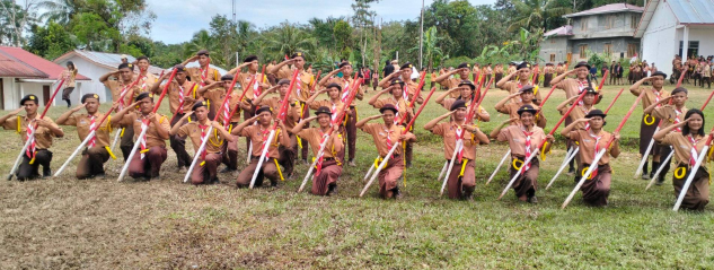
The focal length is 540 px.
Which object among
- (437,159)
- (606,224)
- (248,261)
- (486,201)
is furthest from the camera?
(437,159)

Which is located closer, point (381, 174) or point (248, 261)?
point (248, 261)

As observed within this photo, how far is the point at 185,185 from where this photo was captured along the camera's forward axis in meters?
8.41

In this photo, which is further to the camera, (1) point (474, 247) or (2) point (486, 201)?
(2) point (486, 201)

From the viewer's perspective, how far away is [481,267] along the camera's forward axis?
5.13 meters

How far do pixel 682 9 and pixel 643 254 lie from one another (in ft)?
98.4

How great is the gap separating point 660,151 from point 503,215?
14.0ft

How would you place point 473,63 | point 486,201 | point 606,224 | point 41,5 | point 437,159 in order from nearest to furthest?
point 606,224, point 486,201, point 437,159, point 473,63, point 41,5

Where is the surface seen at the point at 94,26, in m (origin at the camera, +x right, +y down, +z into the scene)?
(-21.22, -8.74, 43.62)

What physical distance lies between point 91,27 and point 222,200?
42.2 metres

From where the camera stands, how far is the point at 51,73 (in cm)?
2998

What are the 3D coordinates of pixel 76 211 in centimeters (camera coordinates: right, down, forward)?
(-351, 96, 676)

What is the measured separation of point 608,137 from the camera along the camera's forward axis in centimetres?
761

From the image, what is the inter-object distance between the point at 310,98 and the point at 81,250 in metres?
4.63

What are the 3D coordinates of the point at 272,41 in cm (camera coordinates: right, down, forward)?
(-626, -693, 3997)

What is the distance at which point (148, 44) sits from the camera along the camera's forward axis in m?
48.7

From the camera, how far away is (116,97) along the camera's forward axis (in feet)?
34.1

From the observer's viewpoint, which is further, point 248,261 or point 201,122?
point 201,122

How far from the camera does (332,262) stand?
5219 mm

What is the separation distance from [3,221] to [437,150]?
29.4ft

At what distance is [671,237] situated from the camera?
5867mm

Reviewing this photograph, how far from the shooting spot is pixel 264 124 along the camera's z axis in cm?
845

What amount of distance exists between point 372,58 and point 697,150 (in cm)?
3073
